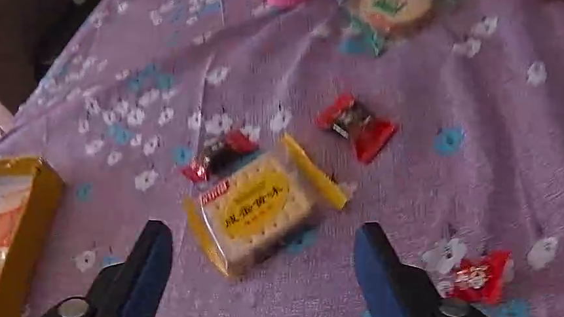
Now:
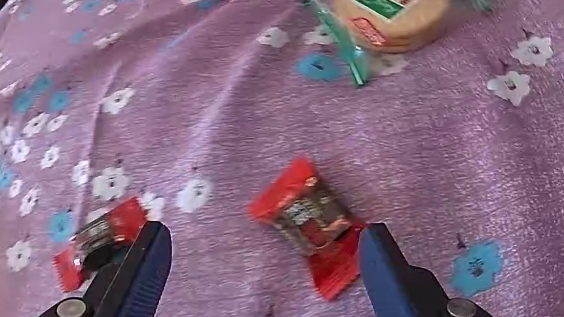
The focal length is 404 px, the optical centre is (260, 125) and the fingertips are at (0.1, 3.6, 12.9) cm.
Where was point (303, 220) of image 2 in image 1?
[348, 121]
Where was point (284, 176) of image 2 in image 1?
[335, 104]
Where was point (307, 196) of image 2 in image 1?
[350, 110]
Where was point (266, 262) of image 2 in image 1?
[328, 150]
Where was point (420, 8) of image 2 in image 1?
[413, 7]
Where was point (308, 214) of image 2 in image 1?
[351, 118]
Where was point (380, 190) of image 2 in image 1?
[391, 105]
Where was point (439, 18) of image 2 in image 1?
[425, 12]
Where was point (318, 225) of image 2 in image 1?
[357, 123]
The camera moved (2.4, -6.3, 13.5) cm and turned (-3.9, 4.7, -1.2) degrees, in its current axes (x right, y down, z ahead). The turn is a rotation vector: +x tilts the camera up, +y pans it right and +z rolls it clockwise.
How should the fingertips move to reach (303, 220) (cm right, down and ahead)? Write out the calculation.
Match in image 1: (348, 121)
Lens distortion: small
Without the rotation = (348, 121) rotated by (3.9, -4.7, 1.2) degrees = (314, 95)
Shift in y = 95 - 220 = -125 px
Pixels from centre = 95 - 125 = -30 px
Depth = (focal length × move down - pixels from centre × move ahead) / shift = (404 × (-6.3) - (-30) × 13.5) / (-125) = (-2545.2 - (-405)) / (-125) = -2140.2 / (-125) = 17.1 cm
Right of the camera = (x - centre x) × depth / focal length = (303 - 260) × 17.1 / 404 = 1.8 cm
Down from the camera = (y - centre y) × depth / focal length = (220 - 125) × 17.1 / 404 = 4.0 cm
From the fingertips = (right, down, depth) - fingertips = (1.8, 4.0, 17.1) - (0.1, 3.6, 12.9) = (1.7, 0.4, 4.2) cm
Would the fingertips close on that exact spot? no
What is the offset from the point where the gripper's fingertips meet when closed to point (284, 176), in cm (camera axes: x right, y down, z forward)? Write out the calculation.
Match in image 1: (335, 104)
Lens distortion: small
Without the rotation = (335, 104) rotated by (3.9, -4.7, 1.2) degrees = (302, 78)
Shift in y = 78 - 176 = -98 px
Pixels from centre = 78 - 125 = -47 px
Depth = (focal length × move down - pixels from centre × move ahead) / shift = (404 × (-6.3) - (-47) × 13.5) / (-98) = (-2545.2 - (-634.5)) / (-98) = -1910.7 / (-98) = 19.5 cm
Right of the camera = (x - centre x) × depth / focal length = (284 - 260) × 19.5 / 404 = 1.2 cm
Down from the camera = (y - centre y) × depth / focal length = (176 - 125) × 19.5 / 404 = 2.5 cm
From the fingertips = (right, down, depth) - fingertips = (1.2, 2.5, 19.5) - (0.1, 3.6, 12.9) = (1.1, -1.1, 6.6) cm
Would the fingertips close on that exact spot? no
